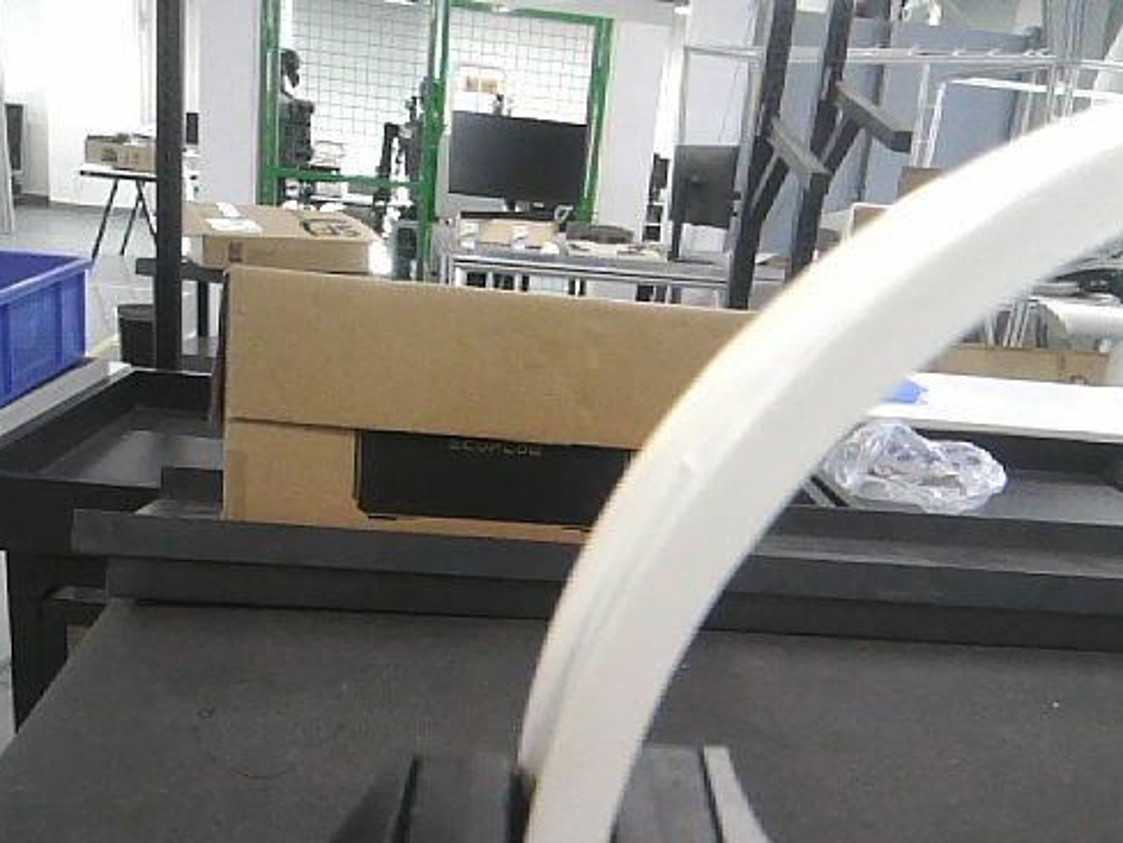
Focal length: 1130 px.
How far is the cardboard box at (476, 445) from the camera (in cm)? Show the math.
Actual span ≈ 20.9 cm
Edge pixels: (469, 532), (490, 291)
Span in pixels = √((490 − 469)² + (532 − 291)²) = 242 px
Distance = focal length × actual span ÷ span in pixels = 1130 × 20.9 ÷ 242 = 97.6 cm
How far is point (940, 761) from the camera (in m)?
0.846
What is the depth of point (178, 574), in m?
0.958
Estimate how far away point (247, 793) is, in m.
0.722
